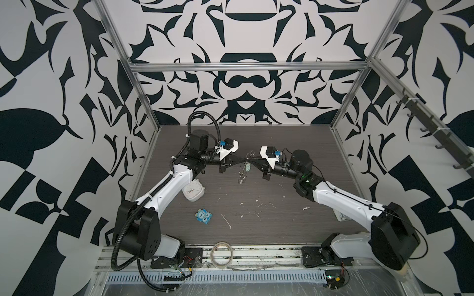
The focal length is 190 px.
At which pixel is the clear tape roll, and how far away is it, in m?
(212, 251), 0.749 m
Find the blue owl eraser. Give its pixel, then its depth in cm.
(203, 215), 85.0 cm
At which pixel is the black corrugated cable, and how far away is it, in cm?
(134, 262), 45.7 cm
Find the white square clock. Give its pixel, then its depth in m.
(194, 192), 0.905 m
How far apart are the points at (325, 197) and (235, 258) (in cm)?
45.7
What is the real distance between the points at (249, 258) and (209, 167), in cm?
40.9
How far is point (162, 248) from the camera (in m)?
0.554
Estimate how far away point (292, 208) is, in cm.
88.8
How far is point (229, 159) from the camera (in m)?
0.683
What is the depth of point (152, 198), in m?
0.464
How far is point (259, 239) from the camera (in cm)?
80.4
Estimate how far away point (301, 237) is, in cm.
80.9
